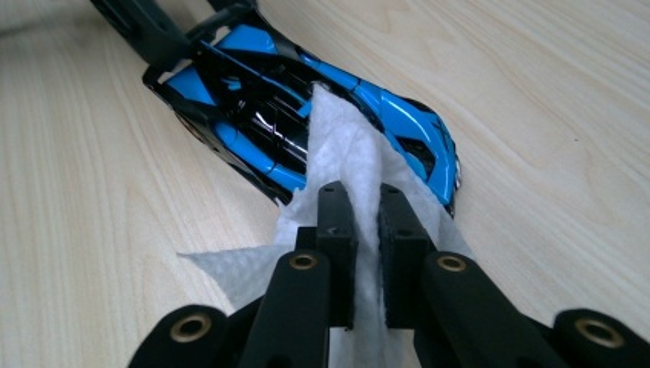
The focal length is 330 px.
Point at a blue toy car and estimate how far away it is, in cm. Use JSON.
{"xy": [238, 94], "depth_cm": 15.0}
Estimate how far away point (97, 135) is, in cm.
18.7
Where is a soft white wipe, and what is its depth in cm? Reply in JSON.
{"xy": [353, 157], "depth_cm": 9.3}
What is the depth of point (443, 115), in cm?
16.1
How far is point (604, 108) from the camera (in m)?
0.151
